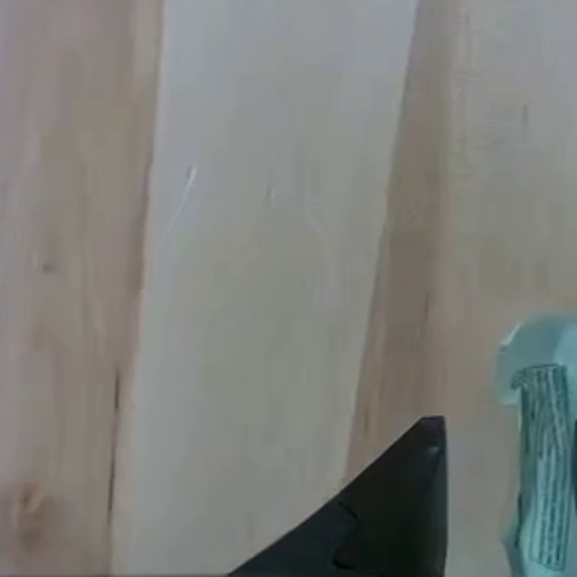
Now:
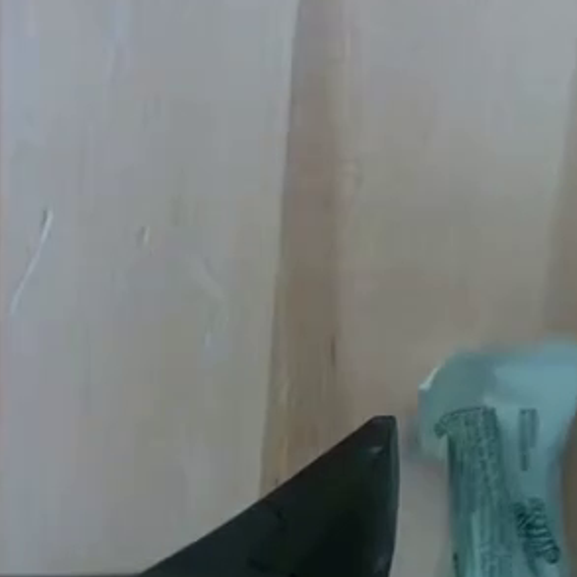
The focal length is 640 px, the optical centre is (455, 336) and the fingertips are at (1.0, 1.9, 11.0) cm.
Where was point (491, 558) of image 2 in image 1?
[553, 499]
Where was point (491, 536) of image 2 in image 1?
[554, 480]
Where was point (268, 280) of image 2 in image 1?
[373, 242]
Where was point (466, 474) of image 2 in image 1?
[536, 423]
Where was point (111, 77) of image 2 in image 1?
[253, 58]
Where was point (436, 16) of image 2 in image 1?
[542, 13]
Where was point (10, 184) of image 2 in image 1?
[163, 143]
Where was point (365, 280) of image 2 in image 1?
[461, 247]
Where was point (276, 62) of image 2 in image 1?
[396, 51]
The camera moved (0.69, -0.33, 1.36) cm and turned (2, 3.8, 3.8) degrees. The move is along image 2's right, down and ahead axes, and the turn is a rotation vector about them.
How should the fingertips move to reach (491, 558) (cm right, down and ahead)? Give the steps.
Match in image 1: (553, 499)
Lens distortion: small
With the camera's turn undone = (553, 499) rotated by (-2, -3.8, -3.8) degrees = (522, 516)
Parallax in y = 516 - 558 = -42 px
Pixels from centre = 516 - 336 = 180 px
Depth = (focal length · move down - pixels from centre · move ahead) / parallax = (640 · (-0.33) - 180 · 1.36) / (-42) = (-211.2 - 244.8) / (-42) = -456 / (-42) = 10.9 cm
Right of the camera = (x - centre x) · depth / focal length = (491 - 455) · 10.9 / 640 = 0.6 cm
Down from the camera = (y - centre y) · depth / focal length = (558 - 336) · 10.9 / 640 = 3.8 cm
From the fingertips = (right, down, depth) - fingertips = (0.6, 3.8, 10.9) - (1.0, 1.9, 11.0) = (-0.4, 1.9, -0.1) cm
Between the fingers? maybe
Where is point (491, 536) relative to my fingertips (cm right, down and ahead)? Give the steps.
Match in image 1: (554, 480)
Lens distortion: small
With the camera's turn undone = (554, 480) rotated by (-2, -3.8, -3.8) degrees = (522, 497)
Parallax in y = 497 - 536 = -39 px
Pixels from centre = 497 - 336 = 161 px
Depth = (focal length · move down - pixels from centre · move ahead) / parallax = (640 · (-0.33) - 161 · 1.36) / (-39) = (-211.2 - 218.96) / (-39) = -430.16 / (-39) = 11.0 cm
Right of the camera = (x - centre x) · depth / focal length = (491 - 455) · 11.0 / 640 = 0.6 cm
Down from the camera = (y - centre y) · depth / focal length = (536 - 336) · 11.0 / 640 = 3.4 cm
From the fingertips = (right, down, depth) - fingertips = (0.6, 3.4, 11.0) - (1.0, 1.9, 11.0) = (-0.4, 1.5, 0.0) cm
Between the fingers? maybe
